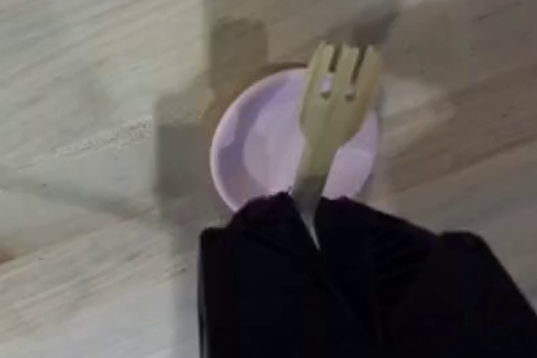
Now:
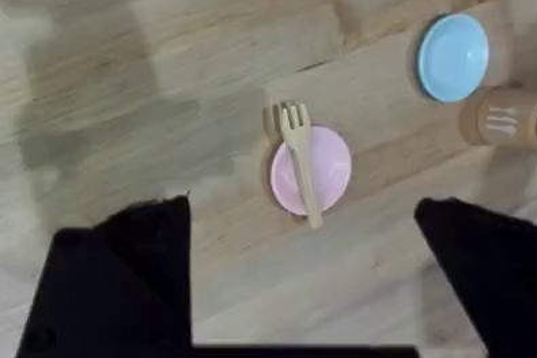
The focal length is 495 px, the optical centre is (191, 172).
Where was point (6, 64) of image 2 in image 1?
out of view
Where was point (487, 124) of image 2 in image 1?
out of view
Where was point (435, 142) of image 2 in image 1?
out of view
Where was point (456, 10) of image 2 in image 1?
out of view
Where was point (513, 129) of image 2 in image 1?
out of view
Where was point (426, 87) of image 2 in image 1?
out of view
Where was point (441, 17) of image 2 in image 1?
out of view
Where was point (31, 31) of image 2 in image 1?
out of view
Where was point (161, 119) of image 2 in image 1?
out of view
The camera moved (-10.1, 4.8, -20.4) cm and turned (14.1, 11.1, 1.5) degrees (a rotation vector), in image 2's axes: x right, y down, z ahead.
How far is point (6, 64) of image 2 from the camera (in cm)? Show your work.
Match in image 1: out of view, so can't triangulate
Depth by eye ≈ 35.0 cm
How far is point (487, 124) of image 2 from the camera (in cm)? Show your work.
Match in image 1: out of view, so can't triangulate
Depth by eye ≈ 48.1 cm
